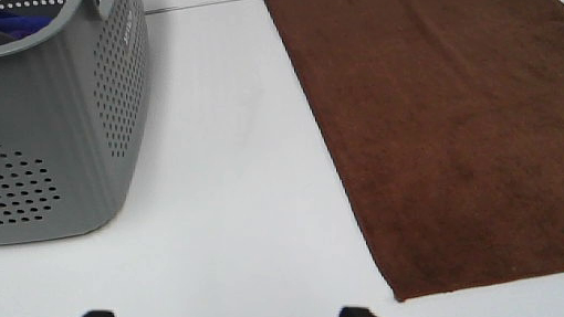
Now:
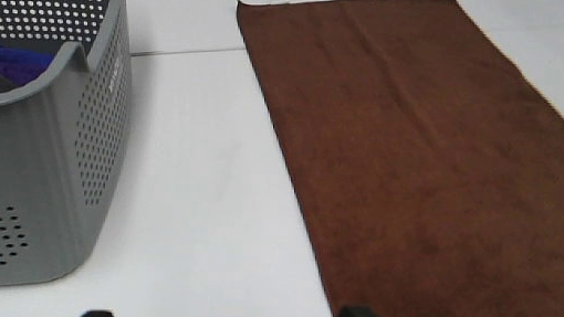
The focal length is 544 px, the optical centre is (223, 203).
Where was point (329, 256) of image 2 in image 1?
[360, 191]
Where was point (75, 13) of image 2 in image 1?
out of view
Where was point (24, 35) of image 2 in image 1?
[38, 2]
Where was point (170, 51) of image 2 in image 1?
[186, 5]
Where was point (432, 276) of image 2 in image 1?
[469, 202]
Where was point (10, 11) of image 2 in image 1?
out of view
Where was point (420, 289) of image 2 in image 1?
[457, 215]
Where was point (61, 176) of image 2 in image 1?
[84, 125]
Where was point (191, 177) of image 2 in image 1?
[215, 126]
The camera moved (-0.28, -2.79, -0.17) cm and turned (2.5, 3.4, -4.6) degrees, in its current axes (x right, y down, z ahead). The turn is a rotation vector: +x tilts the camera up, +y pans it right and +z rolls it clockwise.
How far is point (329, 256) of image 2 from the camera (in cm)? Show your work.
Same point in image 1: (360, 191)
Lens distortion: small
With the camera's turn undone = (360, 191) rotated by (-2.5, -3.4, 4.6) degrees = (326, 224)
Shift in y = 224 − 256 = -32 px
Pixels from centre = 224 − 203 = 21 px
Depth = (focal length × move down − pixels from centre × move ahead) / shift = (544 × (-2.79) − 21 × (-0.17)) / (-32) = (-1517.76 − (-3.57)) / (-32) = -1514.19 / (-32) = 47.3 cm
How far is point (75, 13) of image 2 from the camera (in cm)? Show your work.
Same point in image 1: out of view, so can't triangulate
Depth ≈ 64.1 cm
